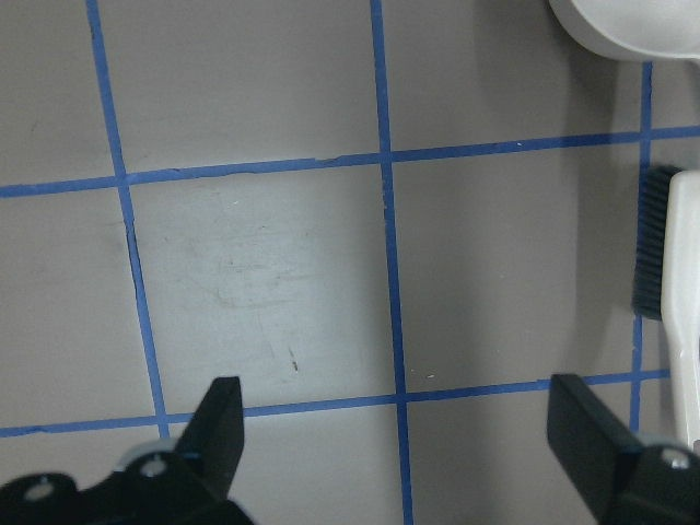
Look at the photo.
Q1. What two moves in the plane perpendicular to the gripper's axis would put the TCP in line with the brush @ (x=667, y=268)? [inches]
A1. right by 9.8, then down by 1.0

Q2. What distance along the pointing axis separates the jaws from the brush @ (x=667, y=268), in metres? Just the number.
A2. 0.290

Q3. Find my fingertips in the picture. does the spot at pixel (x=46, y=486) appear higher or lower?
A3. lower

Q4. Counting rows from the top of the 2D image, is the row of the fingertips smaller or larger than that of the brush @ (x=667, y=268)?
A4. larger

